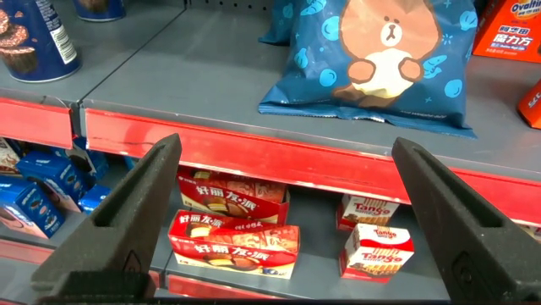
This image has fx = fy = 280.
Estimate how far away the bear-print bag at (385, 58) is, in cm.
26.1
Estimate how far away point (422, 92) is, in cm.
26.1
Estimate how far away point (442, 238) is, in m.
0.089
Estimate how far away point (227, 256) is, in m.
0.535
